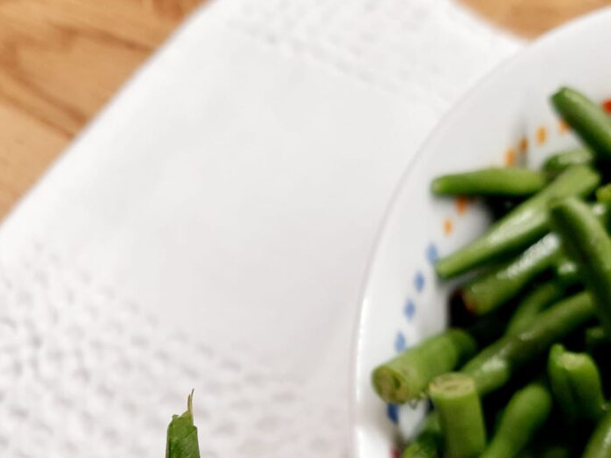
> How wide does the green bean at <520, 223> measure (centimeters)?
0.8 cm
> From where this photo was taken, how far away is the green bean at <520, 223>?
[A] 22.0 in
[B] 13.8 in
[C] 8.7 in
[B]
